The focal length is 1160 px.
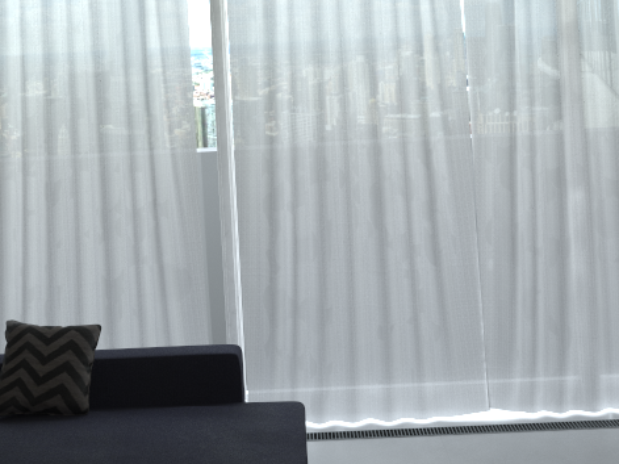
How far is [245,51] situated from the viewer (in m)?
5.41

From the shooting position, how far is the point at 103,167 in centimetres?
549

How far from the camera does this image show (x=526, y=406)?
5.67 metres

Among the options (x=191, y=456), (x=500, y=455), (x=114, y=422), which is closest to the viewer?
(x=191, y=456)

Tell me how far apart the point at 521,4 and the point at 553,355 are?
1642 millimetres

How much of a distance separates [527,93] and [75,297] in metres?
2.34

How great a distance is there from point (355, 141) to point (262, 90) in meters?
0.50

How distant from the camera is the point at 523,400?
5.68m

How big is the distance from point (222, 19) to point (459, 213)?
4.77ft

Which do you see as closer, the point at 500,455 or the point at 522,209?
the point at 500,455

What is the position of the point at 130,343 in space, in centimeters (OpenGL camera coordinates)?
(-86, -53, -568)

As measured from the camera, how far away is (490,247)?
5.59 metres

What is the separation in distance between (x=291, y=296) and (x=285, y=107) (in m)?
0.89

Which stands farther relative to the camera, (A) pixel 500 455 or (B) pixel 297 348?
(B) pixel 297 348

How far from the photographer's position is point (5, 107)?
17.9 feet

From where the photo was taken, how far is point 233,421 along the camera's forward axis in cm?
471

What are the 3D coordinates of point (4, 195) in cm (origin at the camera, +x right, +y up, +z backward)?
(-145, 17, -551)

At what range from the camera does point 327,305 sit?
5571 mm

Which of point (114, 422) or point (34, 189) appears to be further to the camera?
point (34, 189)

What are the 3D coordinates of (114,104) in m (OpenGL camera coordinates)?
(-0.93, 0.60, -5.53)

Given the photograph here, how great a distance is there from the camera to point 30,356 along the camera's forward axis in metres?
4.88

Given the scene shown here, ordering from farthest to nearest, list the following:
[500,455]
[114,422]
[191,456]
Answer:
[500,455]
[114,422]
[191,456]

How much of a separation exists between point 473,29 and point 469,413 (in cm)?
179
